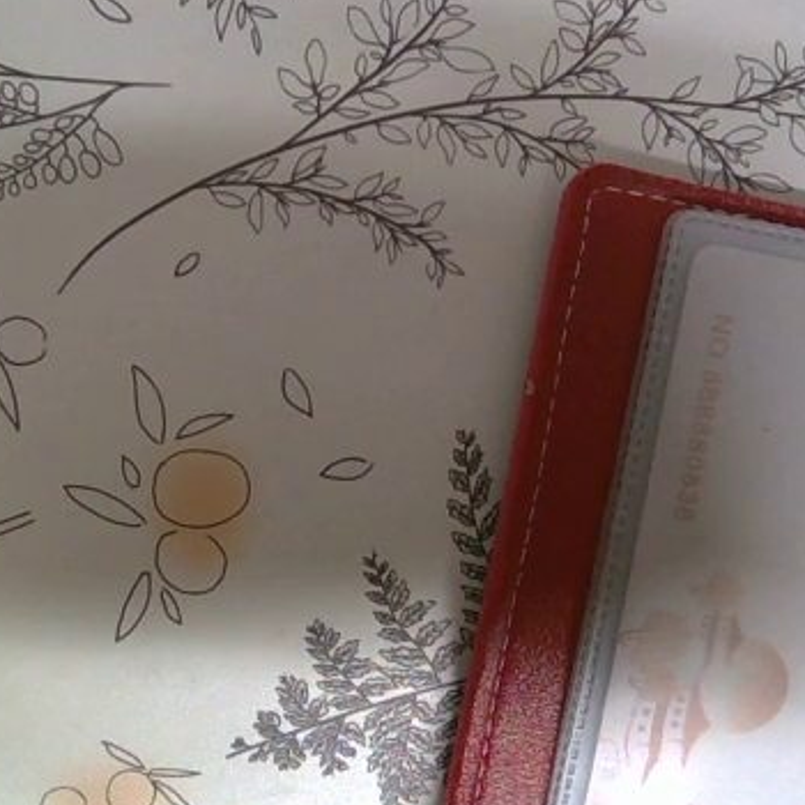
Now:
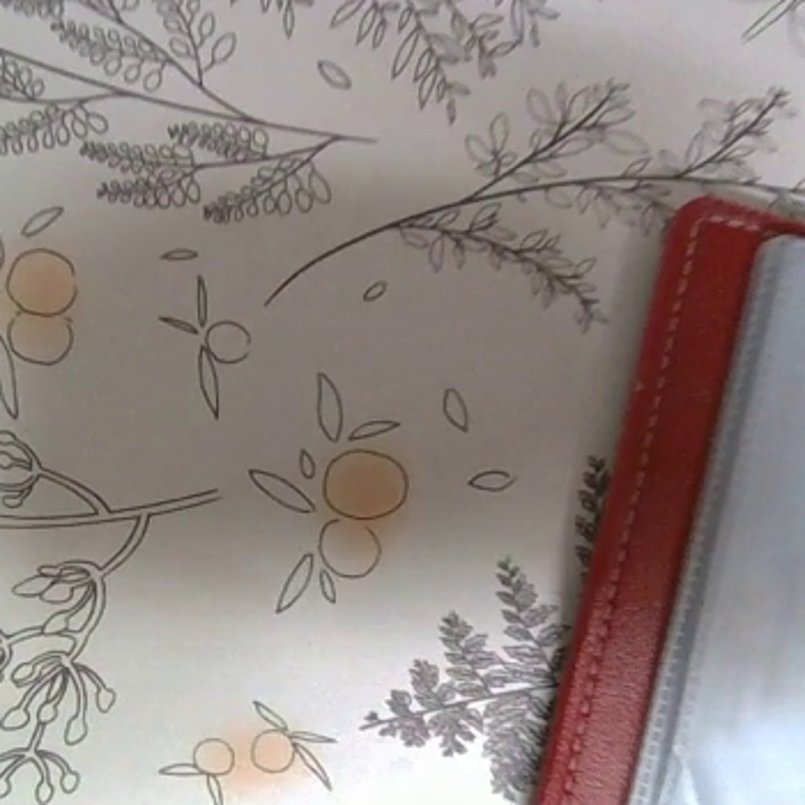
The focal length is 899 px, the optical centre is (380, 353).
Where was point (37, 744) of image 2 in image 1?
out of view
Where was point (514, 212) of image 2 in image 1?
[342, 155]
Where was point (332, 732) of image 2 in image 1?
[195, 764]
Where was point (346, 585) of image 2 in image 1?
[192, 603]
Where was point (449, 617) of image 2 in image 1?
[314, 626]
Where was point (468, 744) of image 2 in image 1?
[349, 760]
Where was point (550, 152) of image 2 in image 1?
[379, 80]
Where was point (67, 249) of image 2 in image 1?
out of view
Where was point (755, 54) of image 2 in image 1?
out of view
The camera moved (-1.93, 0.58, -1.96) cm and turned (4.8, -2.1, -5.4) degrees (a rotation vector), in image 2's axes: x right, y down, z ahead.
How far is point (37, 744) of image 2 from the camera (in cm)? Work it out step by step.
Match in image 1: out of view, so can't triangulate
Estimated depth ≈ 13.6 cm
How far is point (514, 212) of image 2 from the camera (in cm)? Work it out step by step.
Match in image 1: (342, 155)
Lens distortion: small
Without the rotation = (342, 155) rotated by (-4.8, 2.1, 5.4) degrees = (390, 232)
Shift in x = 390 - 514 = -124 px
Pixels from centre = 390 - 380 = 10 px
Depth = (focal length × move right - pixels from centre × move ahead) / shift = (899 × (-1.93) - 10 × (-1.96)) / (-124) = (-1735.07 - (-19.6)) / (-124) = -1715.47 / (-124) = 13.8 cm
